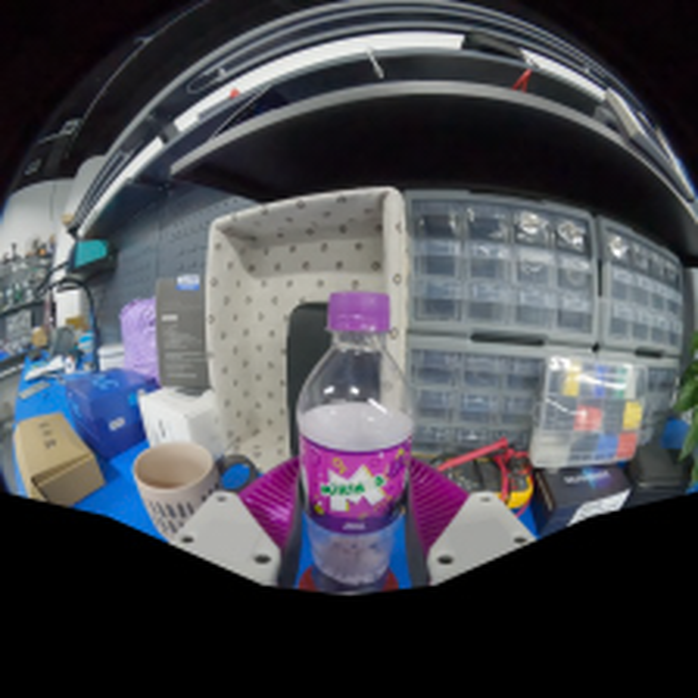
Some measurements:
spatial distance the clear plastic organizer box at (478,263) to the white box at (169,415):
45.3 centimetres
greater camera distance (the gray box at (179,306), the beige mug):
the gray box
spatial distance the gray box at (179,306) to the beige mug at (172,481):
27.9 centimetres
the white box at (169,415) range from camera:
31.3 centimetres
